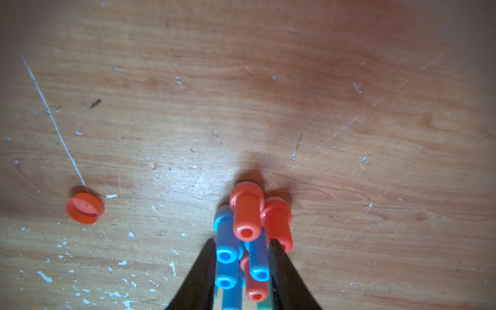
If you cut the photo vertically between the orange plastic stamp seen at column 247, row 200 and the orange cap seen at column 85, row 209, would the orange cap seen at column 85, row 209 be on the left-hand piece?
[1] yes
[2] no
[1]
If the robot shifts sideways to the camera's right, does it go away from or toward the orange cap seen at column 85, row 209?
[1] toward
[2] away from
[2]
